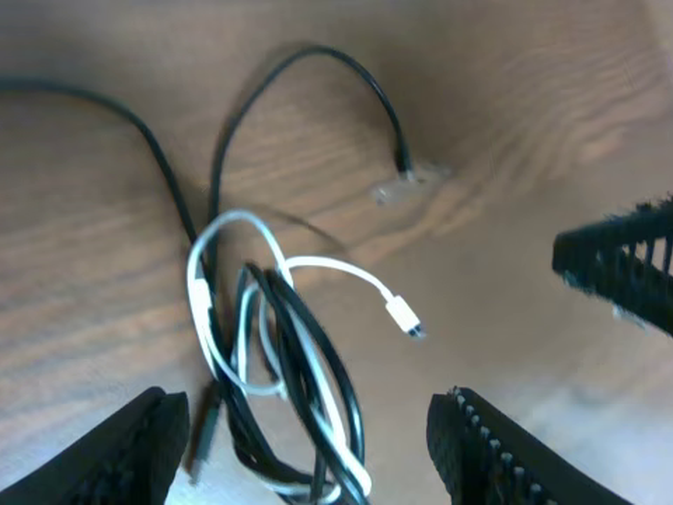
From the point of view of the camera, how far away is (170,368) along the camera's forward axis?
0.235 metres

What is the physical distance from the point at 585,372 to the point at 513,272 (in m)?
0.129

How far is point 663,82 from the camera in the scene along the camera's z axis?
61.5 centimetres

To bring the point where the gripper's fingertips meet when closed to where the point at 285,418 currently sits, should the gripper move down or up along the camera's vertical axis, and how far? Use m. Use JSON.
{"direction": "down", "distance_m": 0.064}

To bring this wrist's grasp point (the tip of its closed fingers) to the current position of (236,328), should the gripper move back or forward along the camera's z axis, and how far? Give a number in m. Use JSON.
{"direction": "forward", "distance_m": 0.156}

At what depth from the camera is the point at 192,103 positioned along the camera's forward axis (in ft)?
0.858

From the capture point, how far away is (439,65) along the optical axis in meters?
0.382

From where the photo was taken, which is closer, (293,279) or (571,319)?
(293,279)

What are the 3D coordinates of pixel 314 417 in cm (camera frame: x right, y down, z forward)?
(-0.9, 6.4, 17.6)

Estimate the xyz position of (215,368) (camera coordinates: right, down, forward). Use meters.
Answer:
(-0.066, 0.063, 0.244)

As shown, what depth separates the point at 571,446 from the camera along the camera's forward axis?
408 mm

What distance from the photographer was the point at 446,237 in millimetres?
359

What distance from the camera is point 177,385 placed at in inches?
9.29

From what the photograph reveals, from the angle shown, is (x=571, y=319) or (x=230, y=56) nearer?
(x=230, y=56)

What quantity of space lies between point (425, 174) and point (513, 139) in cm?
12.2

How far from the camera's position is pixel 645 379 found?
1.605ft

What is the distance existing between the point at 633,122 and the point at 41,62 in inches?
23.73

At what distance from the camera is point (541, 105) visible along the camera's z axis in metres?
0.455

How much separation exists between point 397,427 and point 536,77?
14.21 inches

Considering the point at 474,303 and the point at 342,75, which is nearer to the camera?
the point at 342,75

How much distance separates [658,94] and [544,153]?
285mm

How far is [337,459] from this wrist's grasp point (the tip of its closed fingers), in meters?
0.087

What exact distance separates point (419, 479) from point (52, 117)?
1.030 feet

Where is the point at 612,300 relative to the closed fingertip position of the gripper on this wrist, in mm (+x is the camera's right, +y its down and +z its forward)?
(97, -18, 60)

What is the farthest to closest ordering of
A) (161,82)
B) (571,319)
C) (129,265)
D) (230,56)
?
1. (571,319)
2. (230,56)
3. (161,82)
4. (129,265)

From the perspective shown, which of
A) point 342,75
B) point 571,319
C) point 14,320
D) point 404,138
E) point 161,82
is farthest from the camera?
point 571,319

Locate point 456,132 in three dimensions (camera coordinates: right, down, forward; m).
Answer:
(0.098, -0.099, 0.382)
